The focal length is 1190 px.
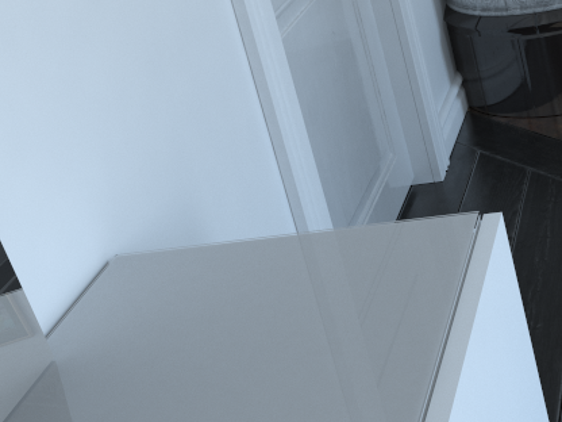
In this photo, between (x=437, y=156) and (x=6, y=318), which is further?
(x=437, y=156)

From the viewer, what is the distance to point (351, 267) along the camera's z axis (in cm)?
1084

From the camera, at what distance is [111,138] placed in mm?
1755

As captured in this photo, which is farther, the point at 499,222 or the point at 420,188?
the point at 420,188

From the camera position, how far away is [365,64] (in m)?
3.12

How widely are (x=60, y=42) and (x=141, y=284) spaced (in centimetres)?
940

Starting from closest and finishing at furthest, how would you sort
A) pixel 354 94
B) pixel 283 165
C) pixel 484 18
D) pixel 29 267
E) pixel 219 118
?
pixel 29 267 → pixel 219 118 → pixel 283 165 → pixel 354 94 → pixel 484 18

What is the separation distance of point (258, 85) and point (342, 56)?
28.5 inches

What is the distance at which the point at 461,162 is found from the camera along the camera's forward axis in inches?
138

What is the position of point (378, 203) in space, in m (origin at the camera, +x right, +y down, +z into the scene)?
(0.25, -0.02, 3.09)

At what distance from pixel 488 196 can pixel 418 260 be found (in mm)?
7530

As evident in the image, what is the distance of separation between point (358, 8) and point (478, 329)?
1921 mm

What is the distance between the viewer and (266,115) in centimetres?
229

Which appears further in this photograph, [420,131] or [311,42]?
[420,131]

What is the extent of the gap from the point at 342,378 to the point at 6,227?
9012 mm

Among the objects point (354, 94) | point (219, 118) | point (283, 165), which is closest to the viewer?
point (219, 118)

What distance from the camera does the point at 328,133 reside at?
110 inches

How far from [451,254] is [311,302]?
1308 millimetres

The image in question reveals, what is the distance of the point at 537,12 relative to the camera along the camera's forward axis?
3.50 meters

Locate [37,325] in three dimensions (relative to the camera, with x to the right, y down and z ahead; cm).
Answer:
(-28, 13, 147)

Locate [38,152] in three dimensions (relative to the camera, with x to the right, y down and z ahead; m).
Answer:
(-0.31, -0.08, 1.58)

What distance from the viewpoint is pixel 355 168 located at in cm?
295

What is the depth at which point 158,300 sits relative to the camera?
428 inches
